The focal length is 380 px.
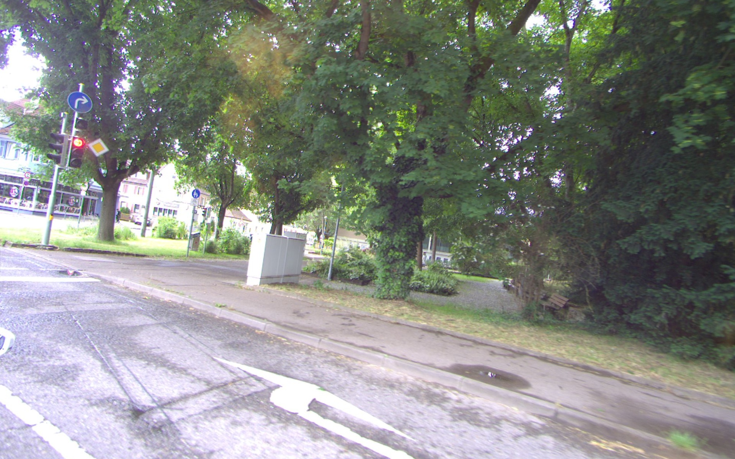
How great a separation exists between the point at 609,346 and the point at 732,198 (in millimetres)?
3287

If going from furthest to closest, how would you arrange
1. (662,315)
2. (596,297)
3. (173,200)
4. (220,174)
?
(173,200), (220,174), (596,297), (662,315)

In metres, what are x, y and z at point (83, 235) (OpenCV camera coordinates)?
(-14.88, -0.25, 19.67)

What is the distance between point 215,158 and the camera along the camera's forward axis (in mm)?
28800

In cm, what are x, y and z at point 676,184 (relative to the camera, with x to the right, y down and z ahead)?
(542, -93, 666)

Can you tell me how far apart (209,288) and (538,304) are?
25.2ft

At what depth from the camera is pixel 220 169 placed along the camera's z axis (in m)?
28.8

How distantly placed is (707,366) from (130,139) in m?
18.8

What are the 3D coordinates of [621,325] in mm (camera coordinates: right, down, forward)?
(6011, 1965, 8998)

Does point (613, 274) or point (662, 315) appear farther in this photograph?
point (613, 274)

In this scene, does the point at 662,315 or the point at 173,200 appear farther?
the point at 173,200

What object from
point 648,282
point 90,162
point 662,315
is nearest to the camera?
point 662,315

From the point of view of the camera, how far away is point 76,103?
11.3 meters

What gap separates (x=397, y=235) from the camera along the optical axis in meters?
8.86

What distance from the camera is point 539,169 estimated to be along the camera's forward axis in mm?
8329

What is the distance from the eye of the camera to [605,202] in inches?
324

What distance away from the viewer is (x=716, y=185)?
628 cm

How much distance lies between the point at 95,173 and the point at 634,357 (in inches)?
725

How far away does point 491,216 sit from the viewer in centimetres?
769

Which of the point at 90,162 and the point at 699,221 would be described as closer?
the point at 699,221

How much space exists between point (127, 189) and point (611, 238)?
67418mm

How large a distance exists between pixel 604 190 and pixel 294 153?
26.8 ft

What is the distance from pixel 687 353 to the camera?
22.1ft
